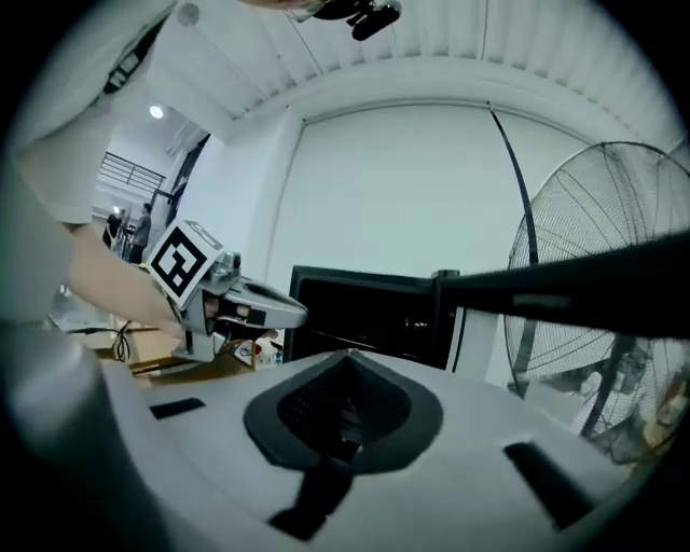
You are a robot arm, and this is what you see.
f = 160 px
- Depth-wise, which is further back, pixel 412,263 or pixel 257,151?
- pixel 257,151
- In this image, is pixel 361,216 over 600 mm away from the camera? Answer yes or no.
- yes
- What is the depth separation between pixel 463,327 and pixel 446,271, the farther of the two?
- 48 mm
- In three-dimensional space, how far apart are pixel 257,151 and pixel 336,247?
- 1270 mm
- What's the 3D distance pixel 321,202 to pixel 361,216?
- 337 mm
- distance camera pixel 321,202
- 1116 mm
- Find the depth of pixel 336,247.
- 1032 mm
